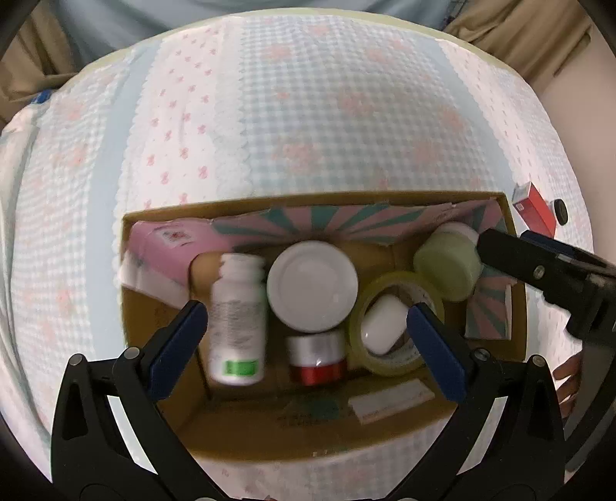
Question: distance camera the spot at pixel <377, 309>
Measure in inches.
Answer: 8.3in

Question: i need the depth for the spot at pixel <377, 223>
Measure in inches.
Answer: 7.2in

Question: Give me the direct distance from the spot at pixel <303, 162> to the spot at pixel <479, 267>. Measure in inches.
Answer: 8.2in

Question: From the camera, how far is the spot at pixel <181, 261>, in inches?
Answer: 7.4in

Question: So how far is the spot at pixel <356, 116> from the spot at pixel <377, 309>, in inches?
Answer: 9.0in

